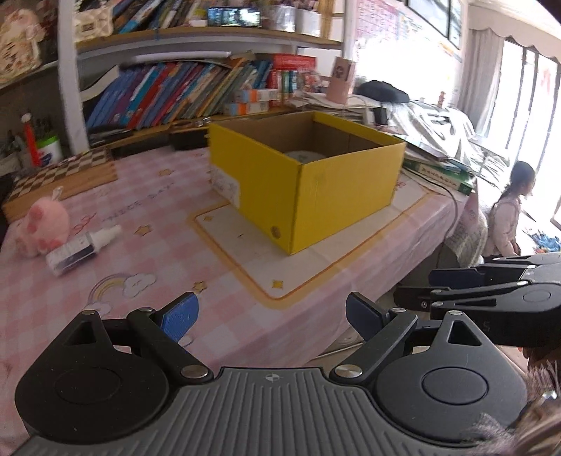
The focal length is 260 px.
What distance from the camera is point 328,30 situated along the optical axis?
2.572 feet

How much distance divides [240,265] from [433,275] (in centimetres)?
20.6

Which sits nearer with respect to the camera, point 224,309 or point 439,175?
point 224,309

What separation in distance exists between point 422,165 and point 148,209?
595 mm

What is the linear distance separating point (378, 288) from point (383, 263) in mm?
56

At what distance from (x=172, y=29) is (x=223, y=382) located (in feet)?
2.436

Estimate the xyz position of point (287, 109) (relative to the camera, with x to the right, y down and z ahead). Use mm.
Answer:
(57, -433, 848)

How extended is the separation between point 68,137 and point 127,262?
18.63 inches

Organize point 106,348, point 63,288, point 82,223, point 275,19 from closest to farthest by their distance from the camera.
point 106,348 < point 63,288 < point 82,223 < point 275,19

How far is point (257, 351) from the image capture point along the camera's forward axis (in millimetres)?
234

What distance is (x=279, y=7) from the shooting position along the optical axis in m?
0.578

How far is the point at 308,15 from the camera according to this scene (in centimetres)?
64.4

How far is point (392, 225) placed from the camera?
381 mm

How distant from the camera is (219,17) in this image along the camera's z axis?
1.821 ft

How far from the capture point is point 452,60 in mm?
1936

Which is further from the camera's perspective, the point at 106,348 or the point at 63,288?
the point at 63,288

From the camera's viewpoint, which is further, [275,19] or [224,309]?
[275,19]

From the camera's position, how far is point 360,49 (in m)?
1.223

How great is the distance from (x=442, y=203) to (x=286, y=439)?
1.825 ft

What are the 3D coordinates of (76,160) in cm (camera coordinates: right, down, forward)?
(-44.8, -16.9, 46.6)

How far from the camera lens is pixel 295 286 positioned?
279 mm

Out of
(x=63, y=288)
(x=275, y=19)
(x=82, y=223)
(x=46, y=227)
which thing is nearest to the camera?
(x=63, y=288)

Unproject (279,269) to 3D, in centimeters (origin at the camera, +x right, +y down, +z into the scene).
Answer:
(0.9, 4.2, 29.9)
